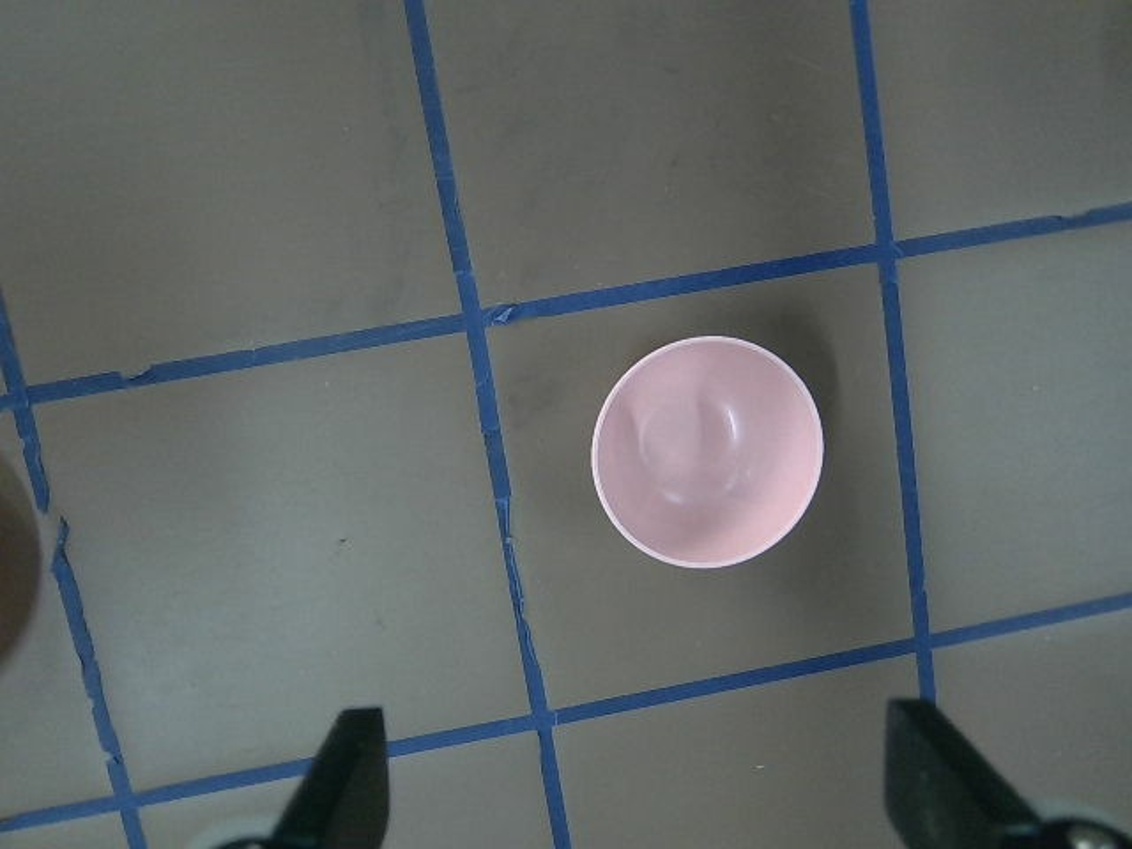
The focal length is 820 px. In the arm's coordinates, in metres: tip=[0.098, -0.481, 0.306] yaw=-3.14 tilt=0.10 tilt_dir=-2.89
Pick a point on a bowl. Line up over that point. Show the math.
Bowl: at (704, 458)
Spot straight below the gripper: (544, 487)
Gap right in the image ≈ 0.091 m
Gap up in the image ≈ 0.014 m
Image right, in the arm's axes = (cos(yaw), sin(yaw)) = (cos(-3.14), sin(-3.14)) = (-1.000, -0.002)
Image up, in the arm's axes = (-sin(yaw), cos(yaw)) = (0.002, -1.000)
Move = gap right * image right + gap up * image up = 0.091 * (-1.000, -0.002) + 0.014 * (0.002, -1.000) = (-0.091, -0.014) m
Target = tip + move = (0.098, -0.481) + (-0.091, -0.014) = (0.007, -0.495) m
Distance to move = sqrt((-0.091)^2 + (-0.014)^2) = 0.092 m
Lined up before moving (within 0.02 m)? 0.092 >= 0.02, so no
